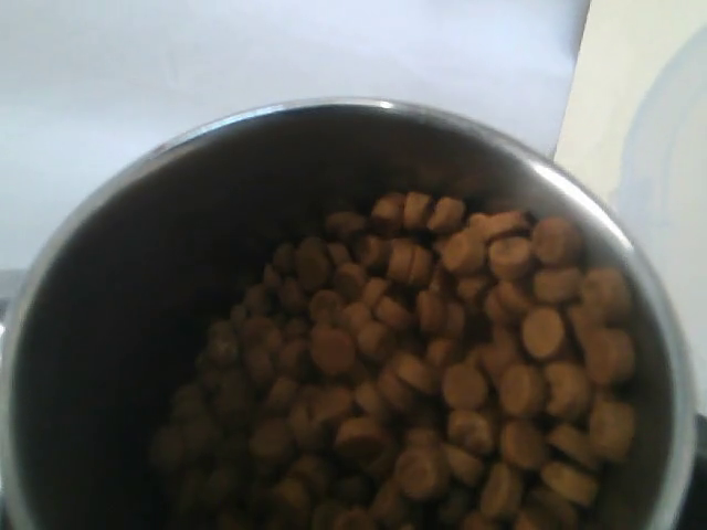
camera depth of the point at (688, 124): 0.301 meters.
closer to viewer the point at (539, 93) vs the point at (222, 80): The point at (222, 80).
the point at (282, 62) z distance from camera: 0.331 meters.
the point at (298, 56) depth: 0.332 meters.
measured depth of the point at (181, 71): 0.313 meters.
distance camera to the point at (552, 29): 0.367 meters.
